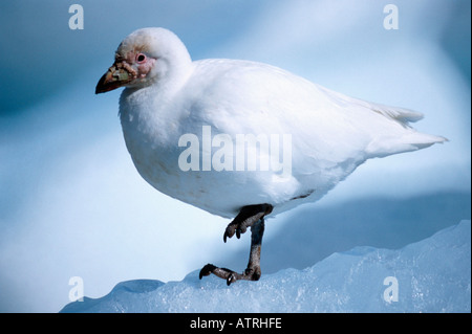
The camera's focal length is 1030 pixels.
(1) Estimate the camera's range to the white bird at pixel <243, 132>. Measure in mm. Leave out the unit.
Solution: 1065
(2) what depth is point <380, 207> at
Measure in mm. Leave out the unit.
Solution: 1518
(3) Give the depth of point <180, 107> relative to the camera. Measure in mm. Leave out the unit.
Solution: 1080
